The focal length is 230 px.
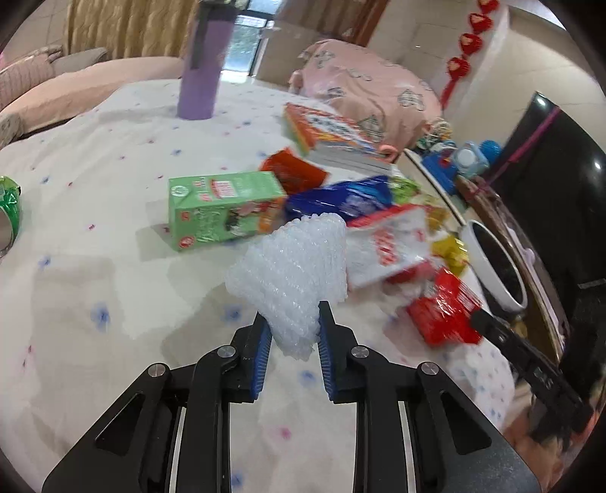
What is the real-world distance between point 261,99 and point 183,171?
33.6 cm

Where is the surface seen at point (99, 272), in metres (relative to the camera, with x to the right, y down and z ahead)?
(-0.136, 0.017, 0.124)

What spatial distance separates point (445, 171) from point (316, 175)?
48.20 inches

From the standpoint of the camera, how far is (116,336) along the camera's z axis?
105mm

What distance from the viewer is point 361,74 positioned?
125.8 centimetres

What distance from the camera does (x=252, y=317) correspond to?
14.9 centimetres

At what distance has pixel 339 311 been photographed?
0.174 meters

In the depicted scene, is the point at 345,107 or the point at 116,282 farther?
the point at 345,107

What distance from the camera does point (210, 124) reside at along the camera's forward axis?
294 mm

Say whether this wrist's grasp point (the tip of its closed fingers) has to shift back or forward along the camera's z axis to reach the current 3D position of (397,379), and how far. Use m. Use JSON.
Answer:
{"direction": "back", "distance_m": 0.064}

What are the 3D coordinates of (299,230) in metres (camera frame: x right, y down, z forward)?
(0.005, -0.011, 0.138)

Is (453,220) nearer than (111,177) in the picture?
No

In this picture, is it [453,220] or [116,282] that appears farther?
[453,220]

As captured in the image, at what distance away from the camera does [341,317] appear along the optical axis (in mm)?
171

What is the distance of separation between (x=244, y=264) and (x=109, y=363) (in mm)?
105

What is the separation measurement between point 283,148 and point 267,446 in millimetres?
328

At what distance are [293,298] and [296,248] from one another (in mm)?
30

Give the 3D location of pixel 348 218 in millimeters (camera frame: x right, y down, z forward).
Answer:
(47, -25, 189)

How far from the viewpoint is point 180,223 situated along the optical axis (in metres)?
0.139

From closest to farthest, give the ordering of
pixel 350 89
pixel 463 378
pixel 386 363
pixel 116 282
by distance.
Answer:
pixel 386 363, pixel 116 282, pixel 463 378, pixel 350 89

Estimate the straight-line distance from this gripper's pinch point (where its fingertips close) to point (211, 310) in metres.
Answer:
0.053

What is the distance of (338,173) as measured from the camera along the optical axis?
0.312 meters

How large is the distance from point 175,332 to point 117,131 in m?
0.286

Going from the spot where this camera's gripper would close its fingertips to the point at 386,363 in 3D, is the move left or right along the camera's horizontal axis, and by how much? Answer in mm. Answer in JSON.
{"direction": "right", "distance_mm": 34}

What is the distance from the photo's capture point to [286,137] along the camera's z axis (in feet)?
1.099

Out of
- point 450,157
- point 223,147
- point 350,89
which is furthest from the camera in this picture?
point 350,89

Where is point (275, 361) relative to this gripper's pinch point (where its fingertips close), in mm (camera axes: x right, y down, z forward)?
(-10, 36, 4)
